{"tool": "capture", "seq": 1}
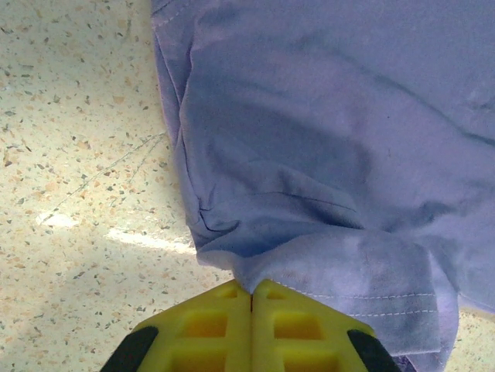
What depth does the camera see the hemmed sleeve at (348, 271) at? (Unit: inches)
around 6.2 inches

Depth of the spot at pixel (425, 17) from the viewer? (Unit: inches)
around 6.8 inches

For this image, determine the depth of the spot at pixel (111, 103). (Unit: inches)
around 5.9 inches

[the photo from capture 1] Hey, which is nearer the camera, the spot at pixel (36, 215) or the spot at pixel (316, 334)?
the spot at pixel (316, 334)

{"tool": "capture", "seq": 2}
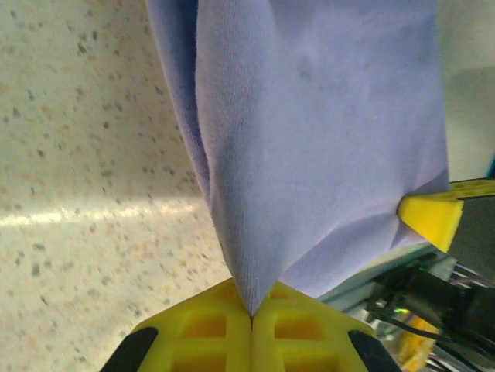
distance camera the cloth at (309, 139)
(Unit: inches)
around 6.1 inches

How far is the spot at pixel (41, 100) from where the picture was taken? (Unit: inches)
around 4.0 inches

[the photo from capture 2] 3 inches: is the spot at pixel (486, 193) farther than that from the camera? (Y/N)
Y

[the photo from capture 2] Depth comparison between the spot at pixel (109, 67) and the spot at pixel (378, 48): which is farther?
the spot at pixel (378, 48)

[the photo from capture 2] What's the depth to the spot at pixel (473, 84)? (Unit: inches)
around 14.3 inches

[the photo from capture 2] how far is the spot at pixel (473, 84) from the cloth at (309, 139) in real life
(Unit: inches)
around 13.3 inches

